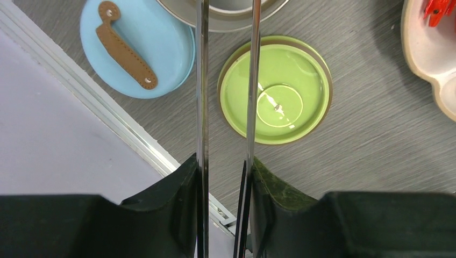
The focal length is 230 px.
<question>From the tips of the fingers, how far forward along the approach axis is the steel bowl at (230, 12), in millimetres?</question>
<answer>Approx. 122 mm.</answer>
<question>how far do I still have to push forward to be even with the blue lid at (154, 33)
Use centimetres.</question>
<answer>Approx. 11.5 cm.</answer>
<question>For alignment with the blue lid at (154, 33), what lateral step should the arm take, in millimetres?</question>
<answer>It comes to 62 mm to the left.</answer>
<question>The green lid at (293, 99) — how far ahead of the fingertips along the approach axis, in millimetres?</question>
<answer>Around 89 mm to go.</answer>
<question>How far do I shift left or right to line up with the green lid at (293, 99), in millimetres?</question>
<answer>Approximately 68 mm to the right.</answer>
